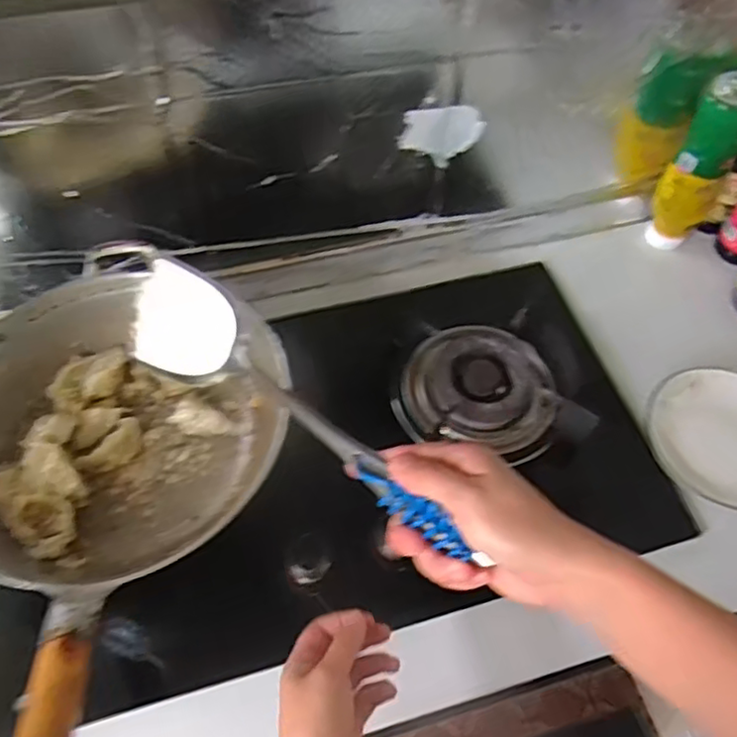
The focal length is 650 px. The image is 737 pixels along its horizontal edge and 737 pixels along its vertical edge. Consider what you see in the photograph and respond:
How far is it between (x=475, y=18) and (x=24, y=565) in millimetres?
660

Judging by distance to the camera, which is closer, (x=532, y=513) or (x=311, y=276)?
(x=532, y=513)

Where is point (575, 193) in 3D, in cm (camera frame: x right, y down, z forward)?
(28.7, -24.3, 89.8)

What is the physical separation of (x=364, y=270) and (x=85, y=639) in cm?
55.1

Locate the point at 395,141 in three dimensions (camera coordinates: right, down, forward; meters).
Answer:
(0.031, -0.258, 0.733)

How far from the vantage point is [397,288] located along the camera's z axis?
0.877 m

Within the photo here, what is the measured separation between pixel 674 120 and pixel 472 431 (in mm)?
518

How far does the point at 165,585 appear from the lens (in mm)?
717

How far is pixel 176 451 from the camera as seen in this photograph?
64.8cm

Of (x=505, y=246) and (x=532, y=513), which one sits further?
(x=505, y=246)

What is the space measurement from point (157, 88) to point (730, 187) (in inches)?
28.61

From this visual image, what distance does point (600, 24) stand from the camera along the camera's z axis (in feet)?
2.307

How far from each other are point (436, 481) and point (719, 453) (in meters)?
0.495

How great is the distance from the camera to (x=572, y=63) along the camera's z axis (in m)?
0.732

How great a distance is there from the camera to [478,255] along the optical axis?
92.4 cm

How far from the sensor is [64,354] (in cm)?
67.2

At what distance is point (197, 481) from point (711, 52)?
0.774 meters

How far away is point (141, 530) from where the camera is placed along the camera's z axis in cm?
59.3

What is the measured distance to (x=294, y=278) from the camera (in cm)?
83.9

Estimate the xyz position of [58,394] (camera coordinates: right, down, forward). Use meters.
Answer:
(-0.311, 0.026, 0.648)

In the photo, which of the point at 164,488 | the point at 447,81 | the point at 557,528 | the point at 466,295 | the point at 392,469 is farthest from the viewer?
the point at 466,295

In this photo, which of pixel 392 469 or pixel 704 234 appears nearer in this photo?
pixel 392 469

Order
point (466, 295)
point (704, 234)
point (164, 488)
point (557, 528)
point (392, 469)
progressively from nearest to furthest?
point (557, 528) → point (392, 469) → point (164, 488) → point (466, 295) → point (704, 234)
